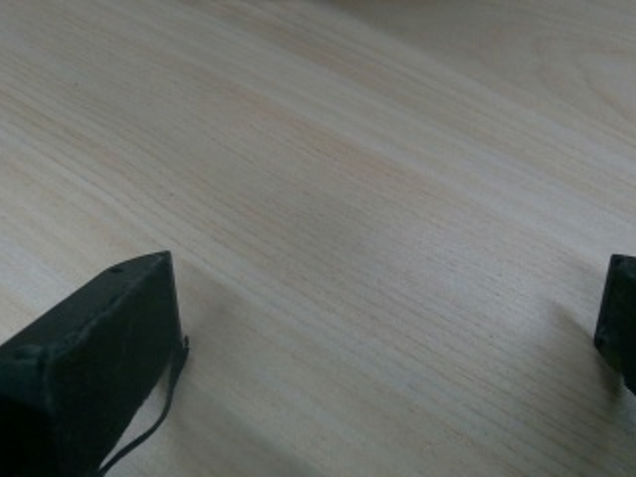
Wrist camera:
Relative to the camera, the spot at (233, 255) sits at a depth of 10.9 cm.
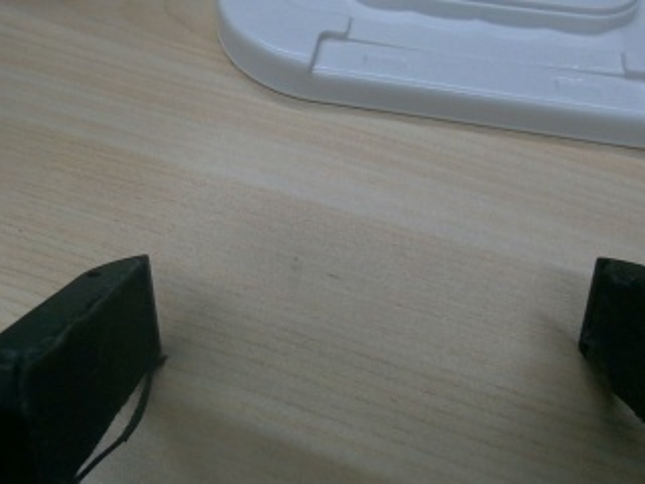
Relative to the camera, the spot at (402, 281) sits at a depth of 10.4 cm.
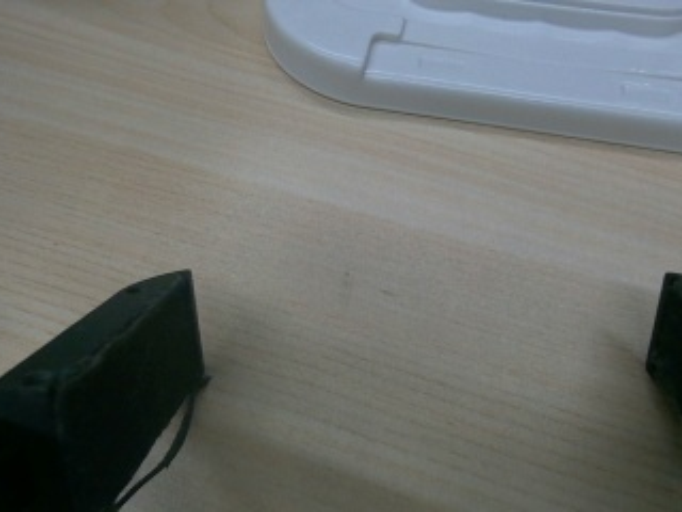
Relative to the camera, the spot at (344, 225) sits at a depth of 11.3 cm.
